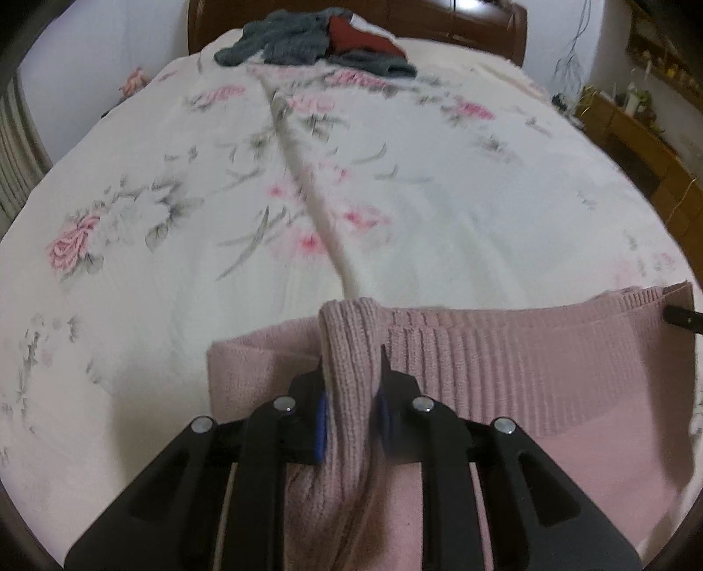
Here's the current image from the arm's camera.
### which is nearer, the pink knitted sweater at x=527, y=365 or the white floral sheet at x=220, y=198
the pink knitted sweater

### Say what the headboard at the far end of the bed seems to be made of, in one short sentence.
The headboard seems to be made of wood.

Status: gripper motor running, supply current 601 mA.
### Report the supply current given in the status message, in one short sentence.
The supply current is 601 mA.

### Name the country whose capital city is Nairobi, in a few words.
Kenya, in East Africa

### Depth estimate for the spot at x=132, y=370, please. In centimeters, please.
about 12.9 centimetres

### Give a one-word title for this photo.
Folding

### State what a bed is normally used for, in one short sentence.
A bed is normally used for sleeping or resting.

